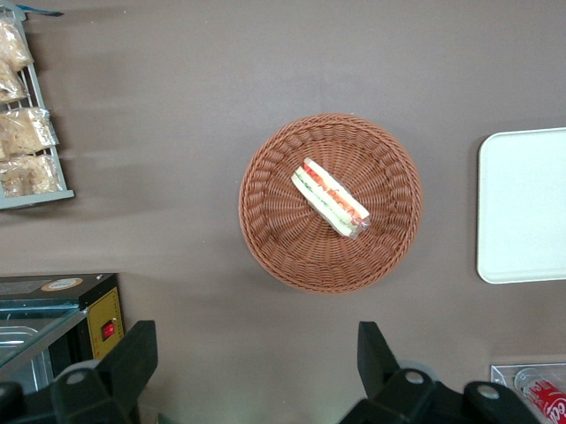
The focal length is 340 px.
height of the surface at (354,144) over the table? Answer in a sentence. It's 0.6 inches up.
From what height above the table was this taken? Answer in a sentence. The camera is at 23.6 inches.
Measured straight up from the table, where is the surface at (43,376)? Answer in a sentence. Its height is 5.3 inches.
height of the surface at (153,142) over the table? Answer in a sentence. Its height is 0.0 inches.
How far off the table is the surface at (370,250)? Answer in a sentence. Its height is 0.7 inches.
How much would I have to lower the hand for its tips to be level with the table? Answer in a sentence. The tips are 17.6 inches up.
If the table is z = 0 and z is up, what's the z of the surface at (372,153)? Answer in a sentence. Its height is 0.8 inches.
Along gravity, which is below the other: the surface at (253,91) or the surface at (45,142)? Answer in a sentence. It's the surface at (253,91).
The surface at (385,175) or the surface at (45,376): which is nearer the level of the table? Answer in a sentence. The surface at (385,175) is lower.
